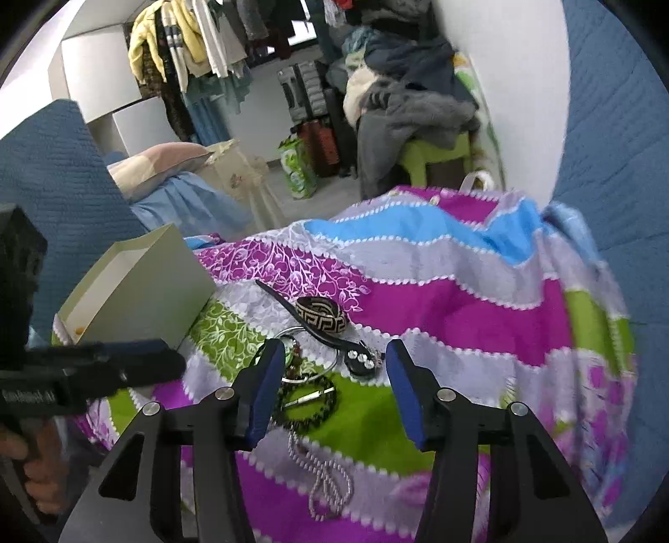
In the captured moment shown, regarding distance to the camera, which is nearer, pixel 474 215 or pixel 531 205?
pixel 531 205

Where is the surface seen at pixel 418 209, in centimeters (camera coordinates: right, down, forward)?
(10.7, -8.7, 30.1)

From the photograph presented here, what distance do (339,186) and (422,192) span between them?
1.288 m

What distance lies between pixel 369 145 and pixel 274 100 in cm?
180.5

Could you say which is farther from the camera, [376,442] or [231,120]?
[231,120]

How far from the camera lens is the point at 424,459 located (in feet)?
0.431

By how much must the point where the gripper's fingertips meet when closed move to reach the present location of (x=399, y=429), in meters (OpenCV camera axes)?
(0.046, 0.069, 0.024)

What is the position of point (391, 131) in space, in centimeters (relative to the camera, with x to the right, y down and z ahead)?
(13.9, -34.5, 52.1)

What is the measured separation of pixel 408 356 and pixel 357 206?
0.304 metres

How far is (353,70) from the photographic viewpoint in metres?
1.063

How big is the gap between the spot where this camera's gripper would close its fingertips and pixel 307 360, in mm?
98

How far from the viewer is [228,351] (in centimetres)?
23.1

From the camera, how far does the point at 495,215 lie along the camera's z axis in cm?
25.1

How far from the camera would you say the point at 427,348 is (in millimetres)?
186

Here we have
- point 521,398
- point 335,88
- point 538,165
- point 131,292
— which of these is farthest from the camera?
point 335,88

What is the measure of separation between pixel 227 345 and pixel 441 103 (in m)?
0.635

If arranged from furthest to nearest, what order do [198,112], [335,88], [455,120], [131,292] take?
[198,112] > [335,88] > [455,120] > [131,292]

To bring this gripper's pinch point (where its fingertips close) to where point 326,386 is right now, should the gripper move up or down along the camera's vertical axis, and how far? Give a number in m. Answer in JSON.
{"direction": "down", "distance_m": 0.048}

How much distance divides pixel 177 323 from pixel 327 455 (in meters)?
0.220

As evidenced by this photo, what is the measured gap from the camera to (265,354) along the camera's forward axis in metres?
0.102

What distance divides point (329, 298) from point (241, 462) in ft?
0.586

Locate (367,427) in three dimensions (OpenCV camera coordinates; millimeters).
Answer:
(24, 104, 157)

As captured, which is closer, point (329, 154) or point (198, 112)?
point (329, 154)

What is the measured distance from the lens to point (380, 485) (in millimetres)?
126

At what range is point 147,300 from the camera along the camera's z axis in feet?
0.719

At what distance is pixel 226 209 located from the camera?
2.204 ft

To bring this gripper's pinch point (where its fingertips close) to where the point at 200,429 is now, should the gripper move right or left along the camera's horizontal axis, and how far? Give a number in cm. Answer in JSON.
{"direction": "left", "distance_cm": 3.9}
